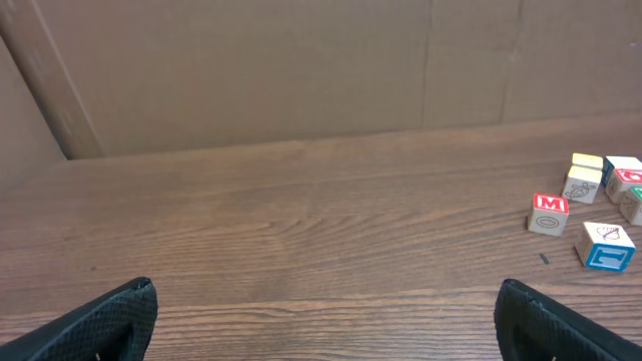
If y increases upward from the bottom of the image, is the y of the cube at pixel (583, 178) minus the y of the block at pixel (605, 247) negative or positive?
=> Positive.
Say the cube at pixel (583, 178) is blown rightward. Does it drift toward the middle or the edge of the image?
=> The edge.
